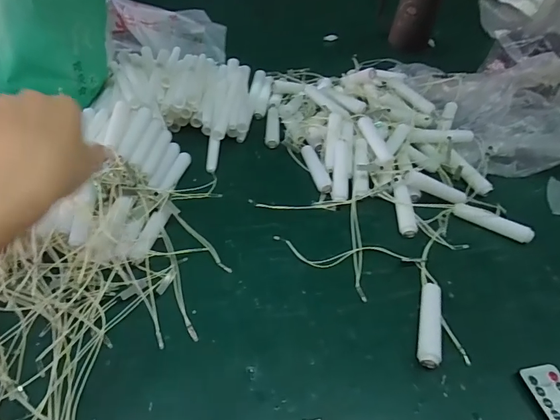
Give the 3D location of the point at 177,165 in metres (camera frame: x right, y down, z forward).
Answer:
(-0.139, -0.060, 0.532)

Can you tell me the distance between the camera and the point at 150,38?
0.71 meters

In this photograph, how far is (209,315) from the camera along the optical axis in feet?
1.32

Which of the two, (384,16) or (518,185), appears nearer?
(518,185)

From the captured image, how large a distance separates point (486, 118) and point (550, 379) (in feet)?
1.28

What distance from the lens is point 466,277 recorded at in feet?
1.54

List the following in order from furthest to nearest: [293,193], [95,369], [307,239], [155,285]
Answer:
[293,193], [307,239], [155,285], [95,369]

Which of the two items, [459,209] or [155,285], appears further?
[459,209]

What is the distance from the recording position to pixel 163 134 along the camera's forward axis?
1.732ft

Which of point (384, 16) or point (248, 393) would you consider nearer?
point (248, 393)

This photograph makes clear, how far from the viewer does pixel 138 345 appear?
1.214 ft

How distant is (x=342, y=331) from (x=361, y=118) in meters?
0.32

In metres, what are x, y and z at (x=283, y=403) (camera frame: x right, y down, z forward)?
(0.003, 0.170, 0.355)

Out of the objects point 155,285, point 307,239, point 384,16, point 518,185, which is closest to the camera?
point 155,285

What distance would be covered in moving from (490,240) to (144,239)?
42.2cm

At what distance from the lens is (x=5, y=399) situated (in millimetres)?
323

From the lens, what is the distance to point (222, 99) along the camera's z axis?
595 mm

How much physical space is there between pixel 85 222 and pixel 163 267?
10.0 cm

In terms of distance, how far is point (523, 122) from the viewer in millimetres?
634

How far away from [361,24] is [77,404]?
3.059 ft

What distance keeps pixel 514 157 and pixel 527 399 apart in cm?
37.3

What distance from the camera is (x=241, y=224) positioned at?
49.3 centimetres

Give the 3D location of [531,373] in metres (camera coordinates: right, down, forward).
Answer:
(0.234, 0.153, 0.398)
